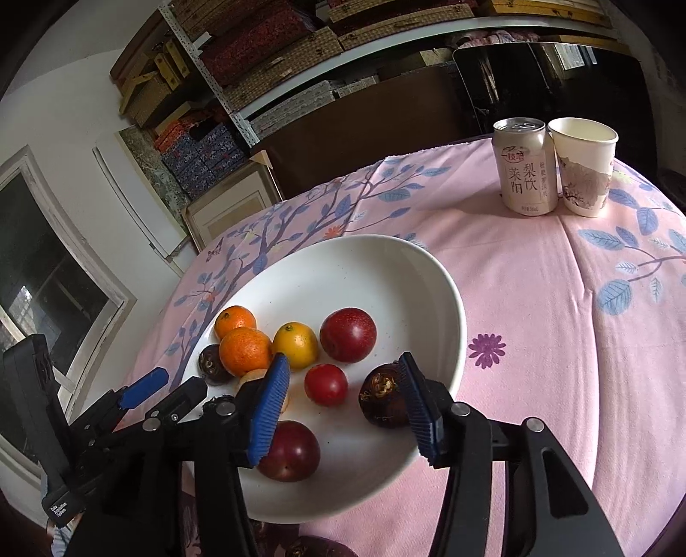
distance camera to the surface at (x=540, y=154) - 160 mm
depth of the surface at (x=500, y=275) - 186 mm
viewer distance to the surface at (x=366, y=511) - 116 mm
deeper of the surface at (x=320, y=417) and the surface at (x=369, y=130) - The surface at (x=369, y=130)
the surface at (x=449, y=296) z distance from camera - 159 mm
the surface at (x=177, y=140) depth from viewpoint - 1075 mm
